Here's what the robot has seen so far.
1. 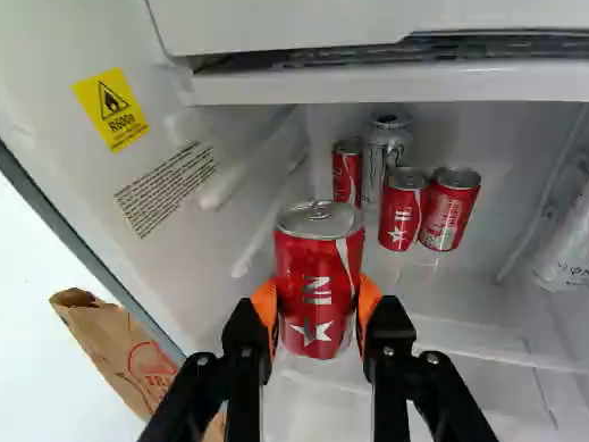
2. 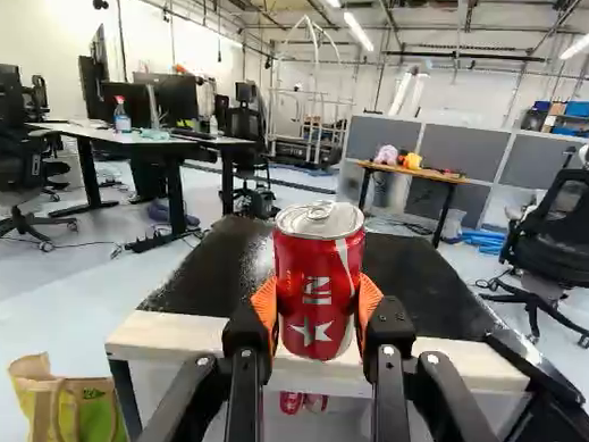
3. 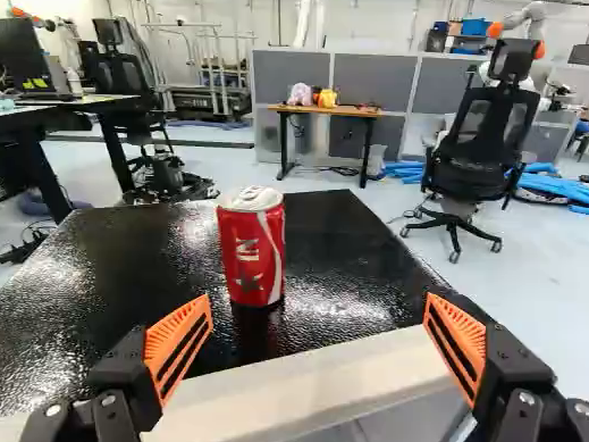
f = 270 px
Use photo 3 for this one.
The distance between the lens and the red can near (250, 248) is 230 mm.
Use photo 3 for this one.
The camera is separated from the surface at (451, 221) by 1831 mm.
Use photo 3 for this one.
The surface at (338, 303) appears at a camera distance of 271 mm.
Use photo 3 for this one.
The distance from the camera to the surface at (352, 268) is 321 mm.
